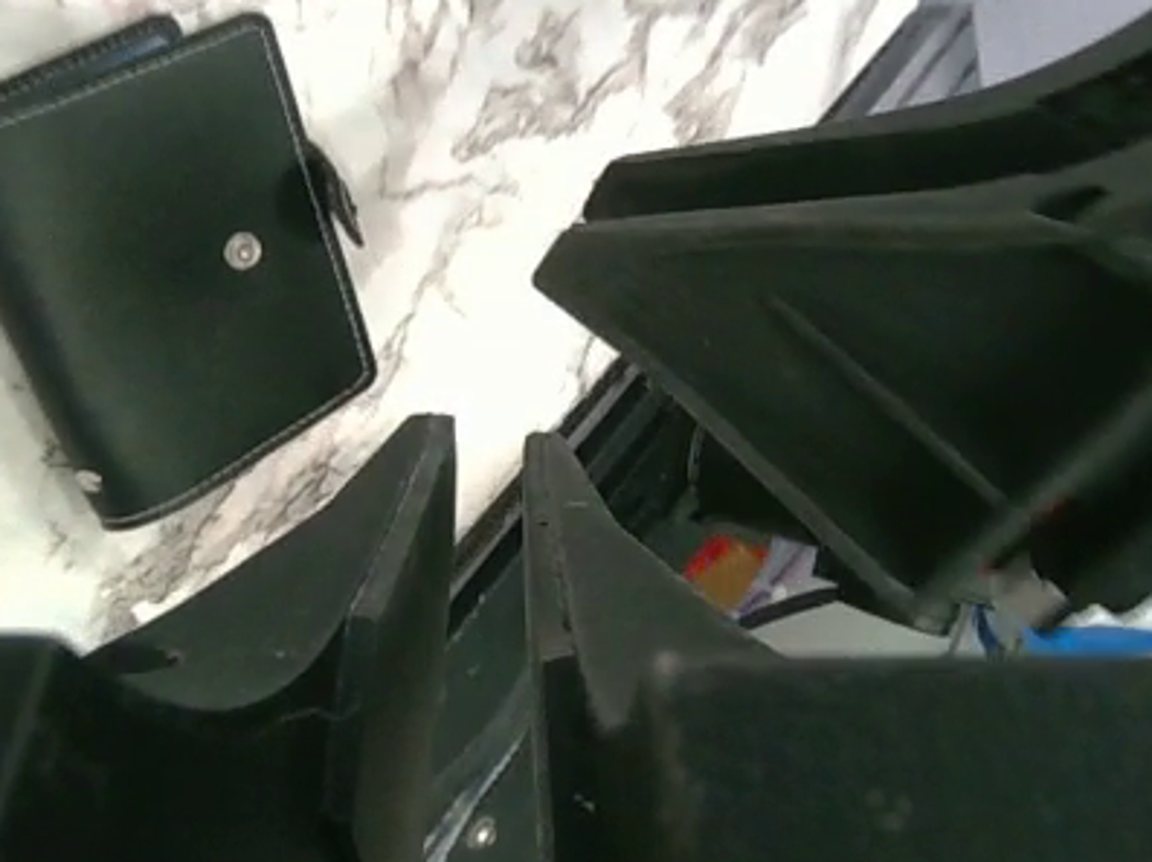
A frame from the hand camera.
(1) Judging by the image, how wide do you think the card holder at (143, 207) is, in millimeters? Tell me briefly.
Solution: From the image, the width of the card holder at (143, 207) is estimated at 84 millimeters.
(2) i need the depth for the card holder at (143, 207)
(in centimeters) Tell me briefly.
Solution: Relative to the camera, the card holder at (143, 207) sits at a depth of 25.1 centimeters.
